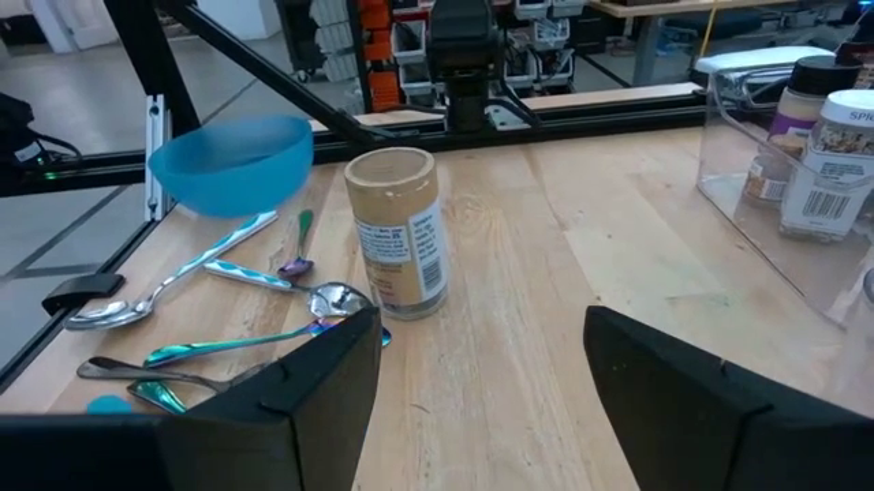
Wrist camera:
Someone behind the camera is looking at the jar at (833, 182). Which way should they turn their head to see the spoon at (119, 314), left or right?
Left.

Viewing this image upside down (turned, not mirrored), which side of the jar at (833, 182) is the spoon at (119, 314) on, left or right?
Right.

